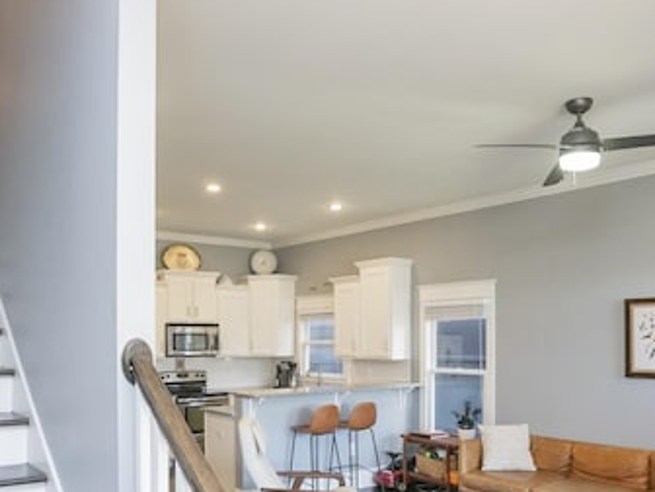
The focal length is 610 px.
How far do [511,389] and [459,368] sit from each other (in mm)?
712

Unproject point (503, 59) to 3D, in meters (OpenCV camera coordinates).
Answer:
(0.88, -0.92, 3.25)

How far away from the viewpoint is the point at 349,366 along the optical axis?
732cm

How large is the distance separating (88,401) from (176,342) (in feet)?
18.9

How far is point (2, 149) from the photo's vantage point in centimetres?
289

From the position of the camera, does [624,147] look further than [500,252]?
No

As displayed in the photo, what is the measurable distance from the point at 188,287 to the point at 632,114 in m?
5.32

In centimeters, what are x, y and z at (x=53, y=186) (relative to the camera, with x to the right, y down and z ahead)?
(-102, -22, 226)

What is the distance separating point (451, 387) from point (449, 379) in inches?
3.3

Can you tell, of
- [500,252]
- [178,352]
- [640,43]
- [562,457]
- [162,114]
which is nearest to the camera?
[640,43]

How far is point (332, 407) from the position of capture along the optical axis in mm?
5552

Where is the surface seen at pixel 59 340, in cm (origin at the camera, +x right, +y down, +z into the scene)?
(-96, 34, 211)

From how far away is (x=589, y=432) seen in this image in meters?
5.13

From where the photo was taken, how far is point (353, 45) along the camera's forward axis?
3097 mm

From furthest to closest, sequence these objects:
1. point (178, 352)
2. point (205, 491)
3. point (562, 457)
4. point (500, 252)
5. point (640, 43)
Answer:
point (178, 352)
point (500, 252)
point (562, 457)
point (640, 43)
point (205, 491)

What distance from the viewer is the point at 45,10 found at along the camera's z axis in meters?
2.47

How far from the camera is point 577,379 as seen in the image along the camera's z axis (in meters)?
5.28

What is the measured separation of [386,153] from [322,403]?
263 cm

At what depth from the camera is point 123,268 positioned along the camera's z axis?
1.73 metres

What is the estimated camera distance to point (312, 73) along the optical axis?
3393 mm

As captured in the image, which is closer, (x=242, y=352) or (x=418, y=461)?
(x=418, y=461)

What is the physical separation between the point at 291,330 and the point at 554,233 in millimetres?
3748
